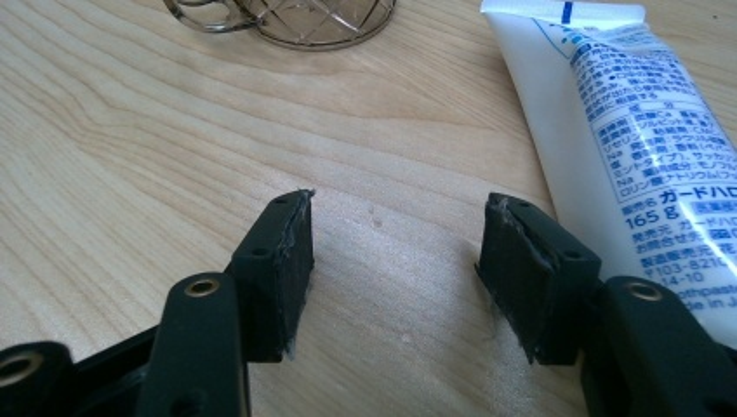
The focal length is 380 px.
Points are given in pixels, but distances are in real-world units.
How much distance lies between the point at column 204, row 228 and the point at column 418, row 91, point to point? Approx. 9 centimetres.
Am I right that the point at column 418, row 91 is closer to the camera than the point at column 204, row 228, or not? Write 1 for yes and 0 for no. 0
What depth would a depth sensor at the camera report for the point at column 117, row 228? Approx. 11 centimetres.
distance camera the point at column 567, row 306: Approx. 7 centimetres.
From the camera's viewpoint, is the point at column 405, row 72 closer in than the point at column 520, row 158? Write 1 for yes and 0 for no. 0
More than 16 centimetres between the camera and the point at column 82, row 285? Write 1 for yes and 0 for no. 0
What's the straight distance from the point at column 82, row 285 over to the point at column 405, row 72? Approx. 13 centimetres.
